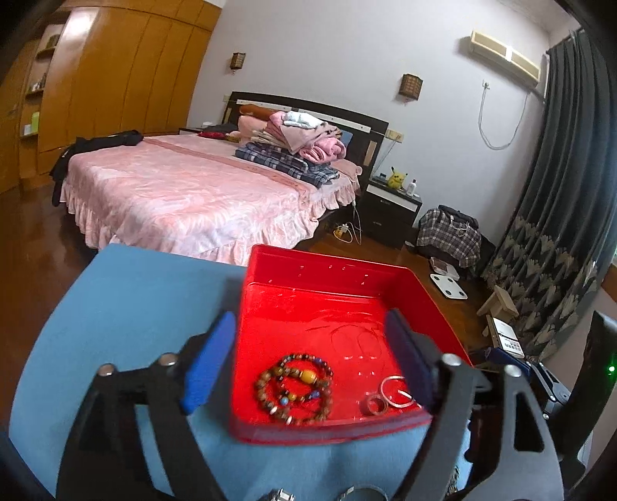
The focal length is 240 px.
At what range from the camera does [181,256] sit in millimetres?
341

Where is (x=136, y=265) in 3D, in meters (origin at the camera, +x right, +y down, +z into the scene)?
(-0.262, 0.019, 0.287)

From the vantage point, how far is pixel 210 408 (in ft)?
0.55

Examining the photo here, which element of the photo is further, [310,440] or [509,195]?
[509,195]

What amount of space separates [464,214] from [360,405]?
91.69 inches

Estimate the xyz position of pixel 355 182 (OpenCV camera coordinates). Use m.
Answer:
(0.412, -0.639, 2.057)

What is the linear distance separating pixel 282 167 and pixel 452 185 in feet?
5.47

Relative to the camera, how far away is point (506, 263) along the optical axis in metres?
1.47

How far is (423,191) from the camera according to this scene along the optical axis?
2.05 m

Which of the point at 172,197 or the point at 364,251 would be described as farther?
the point at 364,251

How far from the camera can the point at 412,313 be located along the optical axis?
31.8 cm

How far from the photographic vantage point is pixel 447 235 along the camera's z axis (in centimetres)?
183.0

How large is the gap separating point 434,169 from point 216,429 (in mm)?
2379

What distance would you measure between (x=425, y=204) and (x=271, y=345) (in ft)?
7.37

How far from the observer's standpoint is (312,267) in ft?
1.09

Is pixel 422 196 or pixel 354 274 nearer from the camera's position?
pixel 354 274

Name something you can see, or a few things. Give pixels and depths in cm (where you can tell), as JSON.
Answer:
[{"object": "red tray", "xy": [270, 270], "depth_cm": 32.5}, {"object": "bead bracelets", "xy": [295, 387]}]

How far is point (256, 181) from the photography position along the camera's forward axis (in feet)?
3.22
